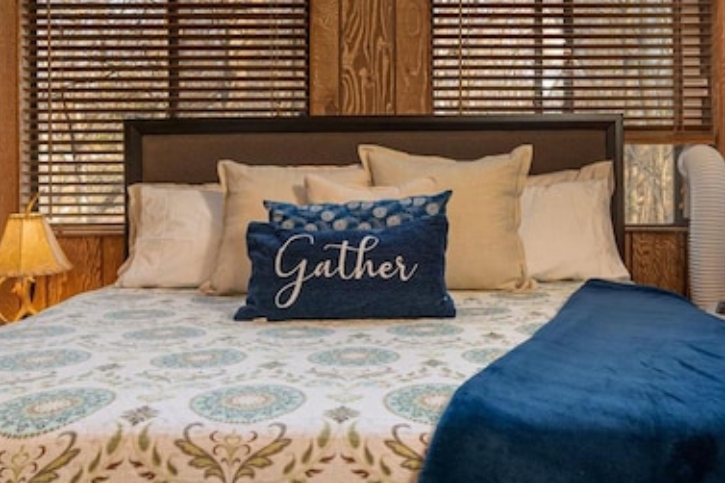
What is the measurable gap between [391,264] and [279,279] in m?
0.28

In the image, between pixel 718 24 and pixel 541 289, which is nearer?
pixel 541 289

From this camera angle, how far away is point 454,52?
3.19m

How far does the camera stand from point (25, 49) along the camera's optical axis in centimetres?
322

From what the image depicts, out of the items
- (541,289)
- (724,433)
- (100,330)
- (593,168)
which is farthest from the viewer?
(593,168)

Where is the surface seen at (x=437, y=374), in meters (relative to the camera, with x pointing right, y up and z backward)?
(0.13, -0.23, -1.43)

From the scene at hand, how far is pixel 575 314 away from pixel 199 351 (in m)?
0.86

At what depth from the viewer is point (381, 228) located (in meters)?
2.16

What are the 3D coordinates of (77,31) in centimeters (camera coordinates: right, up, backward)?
(-115, 85, -322)

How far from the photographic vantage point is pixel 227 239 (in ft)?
8.07

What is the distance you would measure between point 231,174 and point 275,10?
2.99 ft

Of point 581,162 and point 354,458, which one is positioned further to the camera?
point 581,162

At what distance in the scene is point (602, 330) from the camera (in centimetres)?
171

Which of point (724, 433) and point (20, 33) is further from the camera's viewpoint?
point (20, 33)

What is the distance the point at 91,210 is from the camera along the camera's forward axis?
328 centimetres

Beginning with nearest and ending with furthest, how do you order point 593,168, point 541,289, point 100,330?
point 100,330, point 541,289, point 593,168

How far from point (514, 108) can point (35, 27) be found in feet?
6.44

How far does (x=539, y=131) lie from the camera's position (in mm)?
3031

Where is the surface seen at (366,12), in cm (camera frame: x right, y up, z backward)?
(2, 91, -313)

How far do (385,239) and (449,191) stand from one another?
1.16 feet

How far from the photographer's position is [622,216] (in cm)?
300

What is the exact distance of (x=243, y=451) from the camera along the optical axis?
1.17 meters

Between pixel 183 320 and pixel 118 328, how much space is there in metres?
0.17
